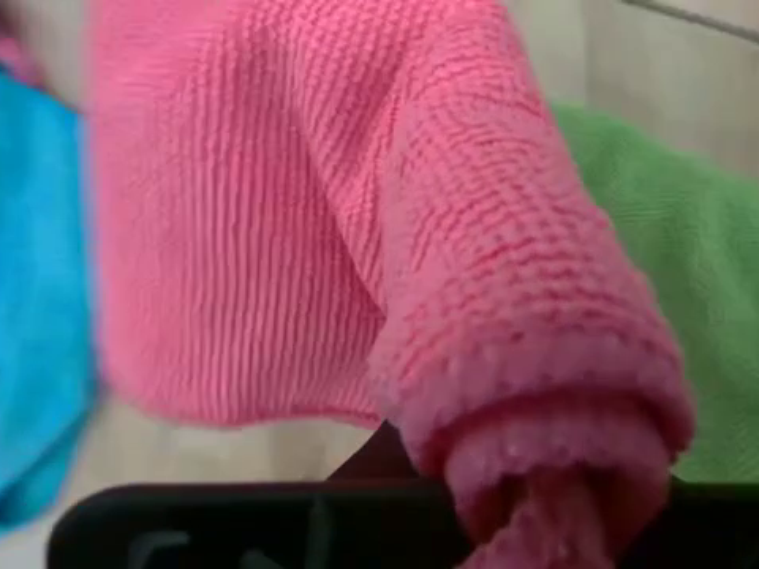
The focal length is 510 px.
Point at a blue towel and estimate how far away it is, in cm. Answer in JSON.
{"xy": [8, 302], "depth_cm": 29.3}
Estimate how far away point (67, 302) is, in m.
0.269
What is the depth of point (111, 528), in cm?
3.6
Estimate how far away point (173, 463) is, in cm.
26.2
